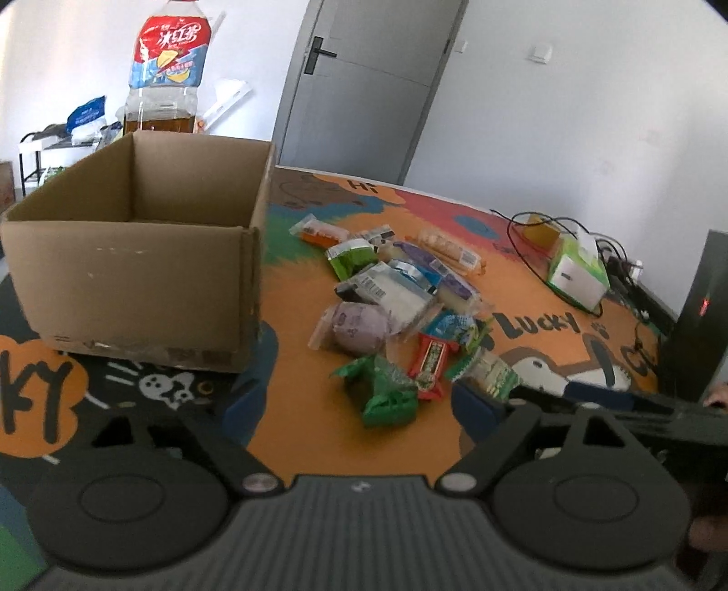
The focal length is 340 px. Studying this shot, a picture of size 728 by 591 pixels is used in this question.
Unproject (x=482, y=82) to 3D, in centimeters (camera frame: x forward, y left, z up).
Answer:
(136.2, -61.6, 111.7)

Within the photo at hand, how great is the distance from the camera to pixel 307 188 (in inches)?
19.79

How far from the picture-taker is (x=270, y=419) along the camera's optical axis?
0.190m

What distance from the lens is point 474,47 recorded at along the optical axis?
54.55 inches

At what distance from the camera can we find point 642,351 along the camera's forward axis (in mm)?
426

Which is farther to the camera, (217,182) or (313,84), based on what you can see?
(313,84)

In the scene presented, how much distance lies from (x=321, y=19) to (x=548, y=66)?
1206 mm

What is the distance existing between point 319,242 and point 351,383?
7.54 inches

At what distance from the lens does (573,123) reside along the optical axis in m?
0.909

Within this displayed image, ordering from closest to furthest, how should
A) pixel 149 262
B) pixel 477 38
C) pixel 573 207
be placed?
1. pixel 149 262
2. pixel 573 207
3. pixel 477 38

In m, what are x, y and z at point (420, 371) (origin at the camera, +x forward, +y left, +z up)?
(0.235, -0.043, -0.048)

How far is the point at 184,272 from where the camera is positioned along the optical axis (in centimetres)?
14.2

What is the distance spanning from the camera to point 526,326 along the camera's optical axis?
363 millimetres

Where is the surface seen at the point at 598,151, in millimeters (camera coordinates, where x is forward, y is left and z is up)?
(827, -788, 504)

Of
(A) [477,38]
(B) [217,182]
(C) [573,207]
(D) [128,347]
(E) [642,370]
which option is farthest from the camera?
(A) [477,38]

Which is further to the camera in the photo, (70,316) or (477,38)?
(477,38)

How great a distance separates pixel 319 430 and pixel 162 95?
452mm

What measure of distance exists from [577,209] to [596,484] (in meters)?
1.180

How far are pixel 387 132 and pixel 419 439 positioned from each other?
205.9 cm

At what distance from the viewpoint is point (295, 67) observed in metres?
1.518

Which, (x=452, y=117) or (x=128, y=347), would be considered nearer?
(x=128, y=347)

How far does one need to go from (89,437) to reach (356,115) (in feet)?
6.845

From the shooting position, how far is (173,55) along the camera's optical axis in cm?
30.2
